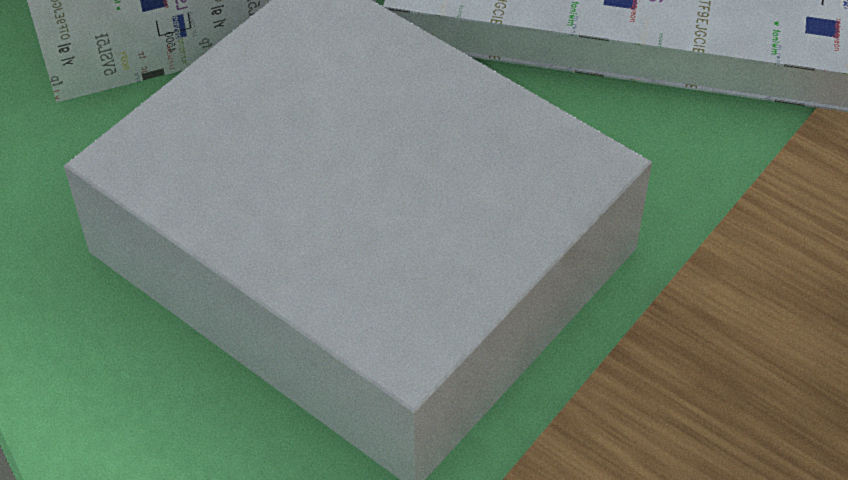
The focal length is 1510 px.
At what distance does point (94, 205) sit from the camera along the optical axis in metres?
0.50

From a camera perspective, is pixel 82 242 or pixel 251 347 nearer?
pixel 251 347

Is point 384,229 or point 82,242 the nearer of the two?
point 384,229

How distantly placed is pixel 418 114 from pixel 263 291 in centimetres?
8.7

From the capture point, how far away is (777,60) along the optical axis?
55.8cm

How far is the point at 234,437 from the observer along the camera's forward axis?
487 mm

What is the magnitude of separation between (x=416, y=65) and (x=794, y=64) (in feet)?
0.47

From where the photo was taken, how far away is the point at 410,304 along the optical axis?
0.46m

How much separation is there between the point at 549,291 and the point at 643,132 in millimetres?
113

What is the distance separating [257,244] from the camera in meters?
0.47

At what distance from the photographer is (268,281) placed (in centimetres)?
46.4

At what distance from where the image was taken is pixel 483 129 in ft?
1.65

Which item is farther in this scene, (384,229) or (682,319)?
(682,319)

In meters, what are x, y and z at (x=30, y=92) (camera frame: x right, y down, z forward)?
(-0.151, -0.057, 0.579)

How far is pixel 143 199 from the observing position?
19.07 inches

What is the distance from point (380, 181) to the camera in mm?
489

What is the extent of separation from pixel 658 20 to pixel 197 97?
0.589 ft

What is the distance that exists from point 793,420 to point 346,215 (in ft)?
0.52

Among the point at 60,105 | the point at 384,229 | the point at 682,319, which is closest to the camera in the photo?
the point at 384,229

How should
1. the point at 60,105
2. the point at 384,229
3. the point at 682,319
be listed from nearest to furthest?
the point at 384,229 → the point at 682,319 → the point at 60,105

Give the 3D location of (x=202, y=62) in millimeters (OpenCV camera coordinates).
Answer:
(-77, -61, 521)

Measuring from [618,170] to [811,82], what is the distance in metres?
0.12

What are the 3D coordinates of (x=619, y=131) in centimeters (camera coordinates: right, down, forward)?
(7.4, -4.1, 56.7)
